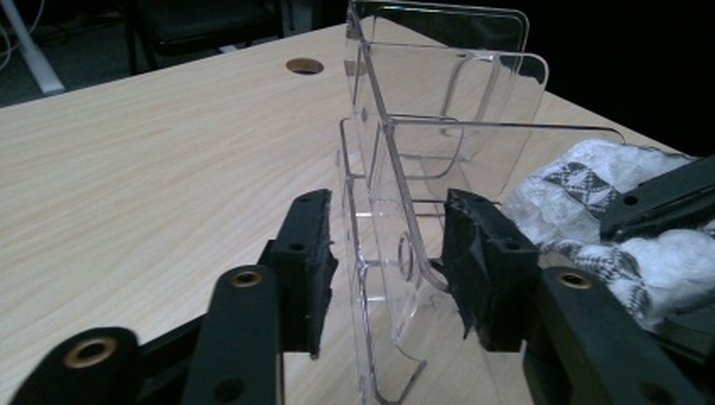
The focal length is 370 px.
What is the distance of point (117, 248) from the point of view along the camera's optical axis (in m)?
0.252

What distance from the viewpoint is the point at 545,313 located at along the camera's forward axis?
0.213 ft

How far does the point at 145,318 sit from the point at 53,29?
2152 mm

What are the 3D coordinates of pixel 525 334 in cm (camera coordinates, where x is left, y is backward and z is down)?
(-3.4, -7.5, 2.7)

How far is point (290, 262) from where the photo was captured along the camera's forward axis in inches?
2.84

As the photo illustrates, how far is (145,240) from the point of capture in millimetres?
260

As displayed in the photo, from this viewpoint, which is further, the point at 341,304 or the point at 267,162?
the point at 267,162

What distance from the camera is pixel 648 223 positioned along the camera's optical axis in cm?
9.7

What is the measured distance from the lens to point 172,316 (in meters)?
0.225

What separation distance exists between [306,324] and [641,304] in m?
0.077

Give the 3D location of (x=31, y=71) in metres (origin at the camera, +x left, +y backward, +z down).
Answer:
(1.274, -1.420, -0.512)

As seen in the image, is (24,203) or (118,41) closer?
(24,203)

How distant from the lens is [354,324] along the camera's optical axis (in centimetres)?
23.5

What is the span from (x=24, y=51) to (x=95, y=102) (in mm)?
1593

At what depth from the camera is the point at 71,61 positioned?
5.102 feet

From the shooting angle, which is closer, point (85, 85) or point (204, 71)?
point (204, 71)

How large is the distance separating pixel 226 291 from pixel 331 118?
352 mm

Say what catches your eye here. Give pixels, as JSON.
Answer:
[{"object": "cloth", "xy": [591, 194]}]
